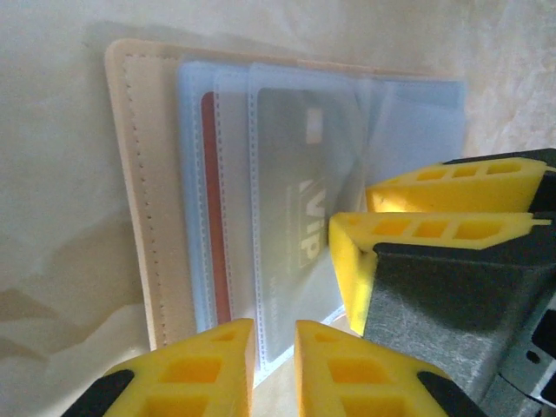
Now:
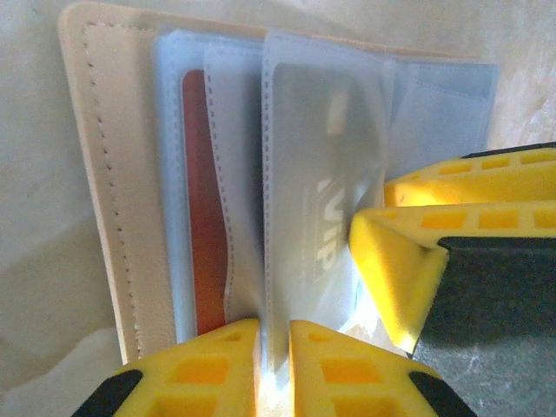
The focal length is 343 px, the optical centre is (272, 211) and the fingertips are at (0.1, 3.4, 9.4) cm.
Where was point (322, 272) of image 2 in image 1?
[307, 260]
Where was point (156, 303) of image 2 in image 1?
[178, 286]
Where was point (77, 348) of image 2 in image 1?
[108, 321]
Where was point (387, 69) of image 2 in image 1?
[363, 87]
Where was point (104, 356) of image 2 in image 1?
[130, 329]
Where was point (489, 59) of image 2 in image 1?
[457, 77]
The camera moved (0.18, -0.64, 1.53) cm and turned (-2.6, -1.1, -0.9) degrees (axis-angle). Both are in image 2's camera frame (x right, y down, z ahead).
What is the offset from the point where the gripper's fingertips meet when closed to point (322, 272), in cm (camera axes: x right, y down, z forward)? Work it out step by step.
Same point in image 1: (307, 260)
Lens distortion: small
Without the rotation = (307, 260) rotated by (2.6, 1.1, 0.9) degrees = (313, 245)
Shift in y = 245 − 272 = -27 px
Pixels from centre = 245 − 211 = 34 px
Depth = (focal length × move down − pixels from centre × move ahead) ÷ shift = (343 × (-0.64) − 34 × 1.53) ÷ (-27) = (-219.52 − 52.02) ÷ (-27) = -271.54 ÷ (-27) = 10.1 cm
Right of the camera = (x − centre x) × depth ÷ focal length = (322 − 272) × 10.1 ÷ 343 = 1.5 cm
Down from the camera = (y − centre y) × depth ÷ focal length = (272 − 211) × 10.1 ÷ 343 = 1.8 cm
Offset = (right, down, depth) − fingertips = (1.5, 1.8, 10.1) − (0.1, 3.4, 9.4) = (1.4, -1.6, 0.7) cm
Between the fingers? maybe
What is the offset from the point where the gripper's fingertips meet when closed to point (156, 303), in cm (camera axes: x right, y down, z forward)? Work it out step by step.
Same point in image 1: (178, 286)
Lens distortion: small
Without the rotation = (178, 286) rotated by (2.6, 1.1, 0.9) degrees = (185, 268)
Shift in y = 268 − 303 = -35 px
Pixels from centre = 268 − 211 = 57 px
Depth = (focal length × move down − pixels from centre × move ahead) ÷ shift = (343 × (-0.64) − 57 × 1.53) ÷ (-35) = (-219.52 − 87.21) ÷ (-35) = -306.73 ÷ (-35) = 8.8 cm
Right of the camera = (x − centre x) × depth ÷ focal length = (156 − 272) × 8.8 ÷ 343 = -3.0 cm
Down from the camera = (y − centre y) × depth ÷ focal length = (303 − 211) × 8.8 ÷ 343 = 2.4 cm
Offset = (right, down, depth) − fingertips = (-3.0, 2.4, 8.8) − (0.1, 3.4, 9.4) = (-3.1, -1.0, -0.6) cm
Between the fingers? maybe
